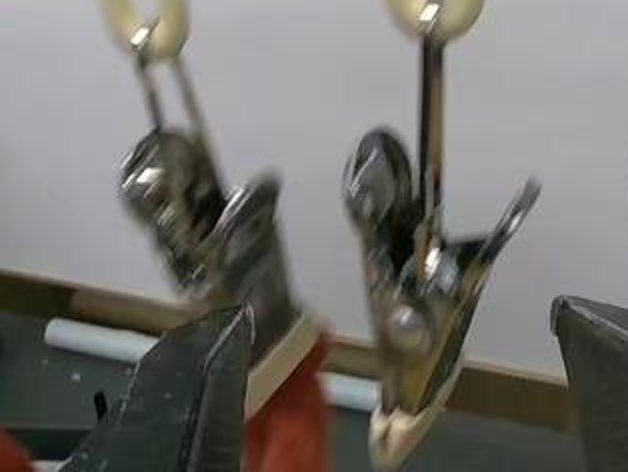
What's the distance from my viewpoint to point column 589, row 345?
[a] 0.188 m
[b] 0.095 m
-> b
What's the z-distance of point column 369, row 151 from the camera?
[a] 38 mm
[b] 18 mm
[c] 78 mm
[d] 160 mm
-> d
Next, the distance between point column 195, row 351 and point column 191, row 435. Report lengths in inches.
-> 0.6 in
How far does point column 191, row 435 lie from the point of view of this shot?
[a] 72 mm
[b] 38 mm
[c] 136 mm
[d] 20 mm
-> a
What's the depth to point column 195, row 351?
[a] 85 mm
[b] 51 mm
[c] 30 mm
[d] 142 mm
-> a
